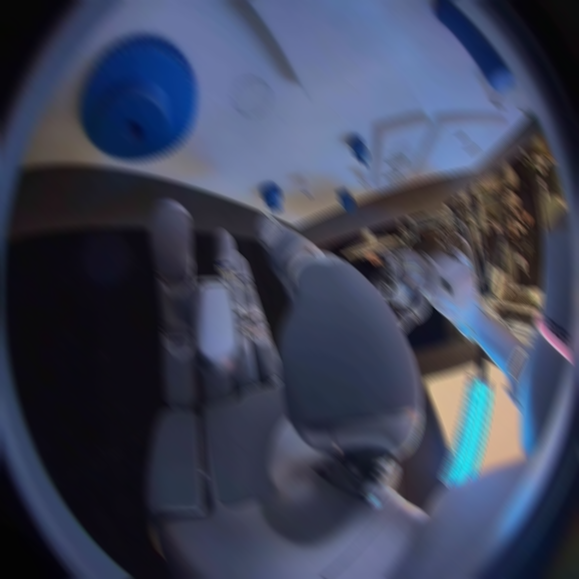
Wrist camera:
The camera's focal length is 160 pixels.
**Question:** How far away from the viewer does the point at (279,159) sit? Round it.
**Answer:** The distance between the lens and the point at (279,159) is 13 cm.

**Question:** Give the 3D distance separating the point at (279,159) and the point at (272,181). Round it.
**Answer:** A string stretched from the point at (279,159) to the point at (272,181) would measure 3 cm.

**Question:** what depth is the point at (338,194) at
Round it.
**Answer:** The distance from the camera to the point at (338,194) is 23 cm.

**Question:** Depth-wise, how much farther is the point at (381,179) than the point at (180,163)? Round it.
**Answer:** Depth-wise, the point at (381,179) exceeds the point at (180,163) by 8 cm.

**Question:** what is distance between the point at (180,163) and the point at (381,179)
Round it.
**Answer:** The distance from the point at (180,163) to the point at (381,179) is 23 cm.

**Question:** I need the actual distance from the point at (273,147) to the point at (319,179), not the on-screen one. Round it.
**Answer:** Straight-line distance, the point at (273,147) to the point at (319,179): 8 cm.

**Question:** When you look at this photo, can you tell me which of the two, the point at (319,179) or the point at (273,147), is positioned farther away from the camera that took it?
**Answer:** Measured from the camera, the farther of the point at (319,179) and the point at (273,147) is the point at (319,179).

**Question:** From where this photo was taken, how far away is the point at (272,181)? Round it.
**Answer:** The range from the camera to the point at (272,181) is 16 cm.

